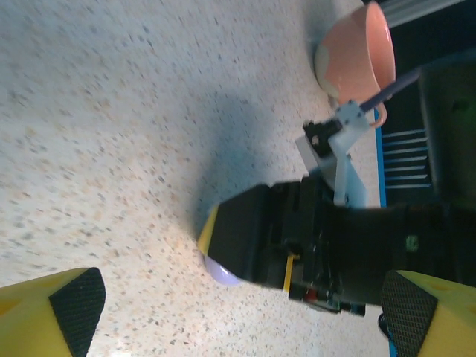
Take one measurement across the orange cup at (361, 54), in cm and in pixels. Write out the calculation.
Real size ≈ 12.1 cm
Opposite edges: (317, 81), (390, 37)
Size in the image = √((390 − 317)² + (81 − 37)²) = 85 px
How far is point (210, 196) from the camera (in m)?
0.24
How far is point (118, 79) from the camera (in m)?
0.18
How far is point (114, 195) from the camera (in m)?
0.18
